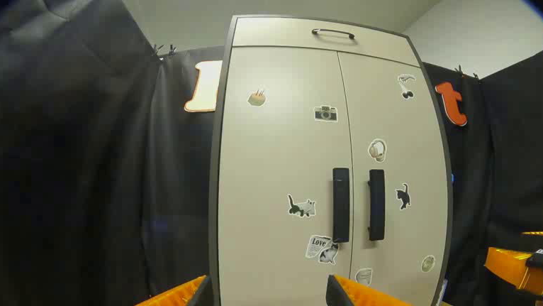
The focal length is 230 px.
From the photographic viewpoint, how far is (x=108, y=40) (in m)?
0.514

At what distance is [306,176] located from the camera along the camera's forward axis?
0.404 m

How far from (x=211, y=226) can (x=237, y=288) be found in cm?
14.6

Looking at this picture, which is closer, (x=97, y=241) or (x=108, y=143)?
(x=97, y=241)

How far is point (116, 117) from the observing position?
65.0 cm

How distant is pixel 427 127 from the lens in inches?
17.32

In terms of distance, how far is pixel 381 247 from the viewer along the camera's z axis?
1.205 ft

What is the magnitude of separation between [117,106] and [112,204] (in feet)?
1.262

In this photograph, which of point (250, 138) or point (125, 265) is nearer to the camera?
point (250, 138)

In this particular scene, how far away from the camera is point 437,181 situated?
15.92 inches

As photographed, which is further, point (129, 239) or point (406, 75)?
point (129, 239)

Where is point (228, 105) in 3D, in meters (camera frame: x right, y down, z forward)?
(-0.085, -0.110, 0.443)

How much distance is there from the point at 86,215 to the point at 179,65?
0.870 metres

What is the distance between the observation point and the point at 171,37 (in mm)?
1163

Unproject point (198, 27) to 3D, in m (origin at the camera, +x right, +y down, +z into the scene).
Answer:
(-0.439, -0.903, 1.162)

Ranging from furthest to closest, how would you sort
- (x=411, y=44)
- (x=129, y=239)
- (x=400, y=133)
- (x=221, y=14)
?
(x=221, y=14), (x=129, y=239), (x=411, y=44), (x=400, y=133)

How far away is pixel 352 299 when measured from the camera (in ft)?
0.314

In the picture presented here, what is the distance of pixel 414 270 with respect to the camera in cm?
35.3

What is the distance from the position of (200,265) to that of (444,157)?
90.1cm

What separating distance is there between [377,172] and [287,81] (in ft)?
0.908

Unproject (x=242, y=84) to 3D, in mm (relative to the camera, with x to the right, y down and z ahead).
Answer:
(-61, -165, 459)

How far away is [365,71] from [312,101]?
6.98 inches

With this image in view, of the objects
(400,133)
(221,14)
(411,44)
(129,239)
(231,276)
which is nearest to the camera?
(231,276)
